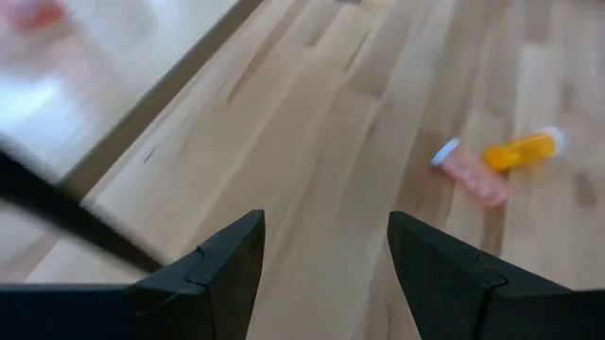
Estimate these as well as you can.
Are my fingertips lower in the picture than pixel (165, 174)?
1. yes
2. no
1.
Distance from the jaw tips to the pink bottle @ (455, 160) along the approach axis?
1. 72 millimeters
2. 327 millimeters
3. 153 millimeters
3.
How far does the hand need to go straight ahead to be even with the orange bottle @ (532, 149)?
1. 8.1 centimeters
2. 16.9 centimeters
2.
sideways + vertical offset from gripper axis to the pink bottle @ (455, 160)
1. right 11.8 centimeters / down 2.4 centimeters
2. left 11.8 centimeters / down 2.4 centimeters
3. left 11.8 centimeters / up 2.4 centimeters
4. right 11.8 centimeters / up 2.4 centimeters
1.
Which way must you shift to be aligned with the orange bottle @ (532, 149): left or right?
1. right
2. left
1.
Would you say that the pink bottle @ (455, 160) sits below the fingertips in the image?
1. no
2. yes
1.
